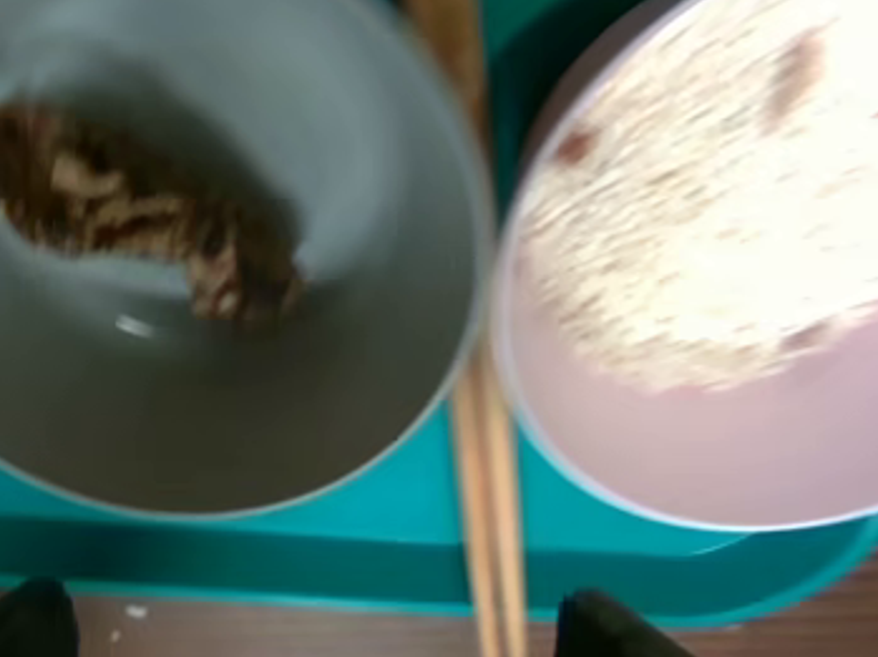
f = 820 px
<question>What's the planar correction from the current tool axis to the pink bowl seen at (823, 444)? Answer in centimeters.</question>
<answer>11.5 centimetres to the right; 3.1 centimetres down.</answer>
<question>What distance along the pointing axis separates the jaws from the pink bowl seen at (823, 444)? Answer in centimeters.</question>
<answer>About 8.3 centimetres.</answer>
